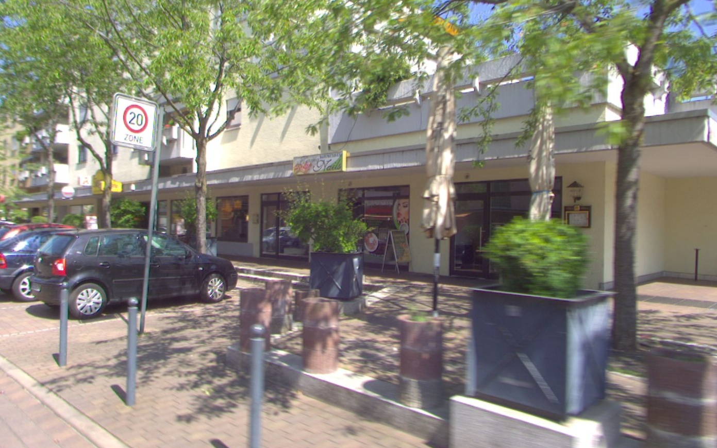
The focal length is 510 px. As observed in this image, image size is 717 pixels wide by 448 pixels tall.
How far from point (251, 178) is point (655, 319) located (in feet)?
38.9

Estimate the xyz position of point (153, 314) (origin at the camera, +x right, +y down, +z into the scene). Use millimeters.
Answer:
(-3508, 1503, 8444)

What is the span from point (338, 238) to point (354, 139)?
8457 millimetres

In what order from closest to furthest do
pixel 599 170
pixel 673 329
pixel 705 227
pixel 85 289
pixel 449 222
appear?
pixel 449 222
pixel 673 329
pixel 85 289
pixel 599 170
pixel 705 227

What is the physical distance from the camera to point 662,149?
9.27m

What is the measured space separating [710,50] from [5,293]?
12.5m

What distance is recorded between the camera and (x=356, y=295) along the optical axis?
7.98m

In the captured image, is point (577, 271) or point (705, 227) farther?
point (705, 227)

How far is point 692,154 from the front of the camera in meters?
9.95

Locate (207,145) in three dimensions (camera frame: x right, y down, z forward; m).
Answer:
(-3.57, -1.78, 11.71)

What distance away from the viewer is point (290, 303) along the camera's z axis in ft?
20.7

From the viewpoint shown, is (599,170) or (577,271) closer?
(577,271)

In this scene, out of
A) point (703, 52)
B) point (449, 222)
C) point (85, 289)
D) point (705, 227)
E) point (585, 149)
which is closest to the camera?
point (703, 52)

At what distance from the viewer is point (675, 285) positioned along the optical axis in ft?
41.4

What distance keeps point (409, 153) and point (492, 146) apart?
6.93ft

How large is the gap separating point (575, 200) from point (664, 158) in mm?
1794

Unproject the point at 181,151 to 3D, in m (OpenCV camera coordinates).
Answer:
(-7.37, -2.92, 20.58)

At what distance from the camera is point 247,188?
65.8 feet

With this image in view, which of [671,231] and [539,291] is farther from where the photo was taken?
[671,231]

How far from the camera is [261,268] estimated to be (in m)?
14.7

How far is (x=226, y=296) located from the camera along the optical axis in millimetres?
10808

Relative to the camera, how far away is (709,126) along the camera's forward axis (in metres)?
8.25

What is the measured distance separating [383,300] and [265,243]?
11467mm
